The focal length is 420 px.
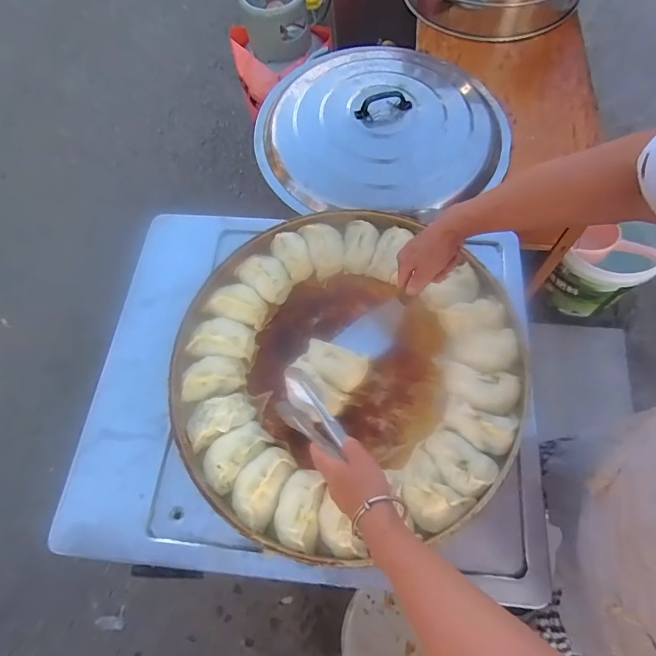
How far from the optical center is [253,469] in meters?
0.62

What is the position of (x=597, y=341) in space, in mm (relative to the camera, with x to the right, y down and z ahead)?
(905, 44, 1362)

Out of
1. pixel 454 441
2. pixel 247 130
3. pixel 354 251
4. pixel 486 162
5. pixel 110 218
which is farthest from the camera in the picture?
pixel 110 218

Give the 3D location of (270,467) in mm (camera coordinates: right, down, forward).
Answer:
(-81, 200, 626)

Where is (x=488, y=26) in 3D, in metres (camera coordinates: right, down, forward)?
(0.424, -0.795, 1.027)

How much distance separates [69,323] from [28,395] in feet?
1.02

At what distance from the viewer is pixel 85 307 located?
1817 mm

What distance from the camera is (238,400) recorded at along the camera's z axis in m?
0.68

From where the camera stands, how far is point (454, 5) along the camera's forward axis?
1.01 meters

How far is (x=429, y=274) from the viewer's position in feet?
1.90

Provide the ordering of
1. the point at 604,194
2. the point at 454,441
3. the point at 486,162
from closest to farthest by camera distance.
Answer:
the point at 604,194 < the point at 454,441 < the point at 486,162

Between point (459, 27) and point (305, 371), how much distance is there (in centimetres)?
104.7

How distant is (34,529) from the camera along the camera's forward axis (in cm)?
136.2

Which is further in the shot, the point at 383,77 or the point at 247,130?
the point at 247,130

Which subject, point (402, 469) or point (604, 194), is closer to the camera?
point (604, 194)

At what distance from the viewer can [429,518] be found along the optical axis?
22.56 inches

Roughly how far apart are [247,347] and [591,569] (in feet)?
1.95

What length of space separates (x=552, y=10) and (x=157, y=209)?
65.27 inches

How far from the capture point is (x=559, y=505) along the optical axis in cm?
78.4

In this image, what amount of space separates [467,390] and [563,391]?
3.173 ft

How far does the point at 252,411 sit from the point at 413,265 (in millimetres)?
339

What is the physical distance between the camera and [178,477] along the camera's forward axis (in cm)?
71.3
